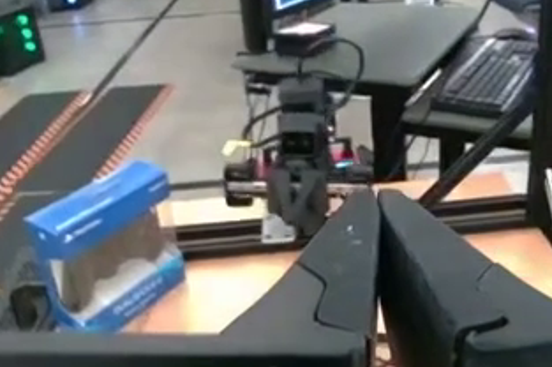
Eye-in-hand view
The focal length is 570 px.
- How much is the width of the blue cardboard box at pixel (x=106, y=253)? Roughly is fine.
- 17 cm
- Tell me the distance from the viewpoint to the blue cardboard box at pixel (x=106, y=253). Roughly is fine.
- 74 cm
